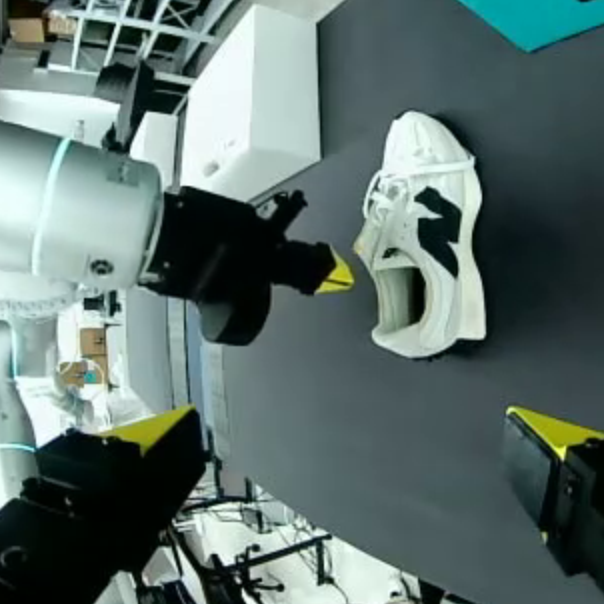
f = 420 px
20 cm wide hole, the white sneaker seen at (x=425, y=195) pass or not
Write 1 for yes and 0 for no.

1

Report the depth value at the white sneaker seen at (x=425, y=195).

44.2 cm

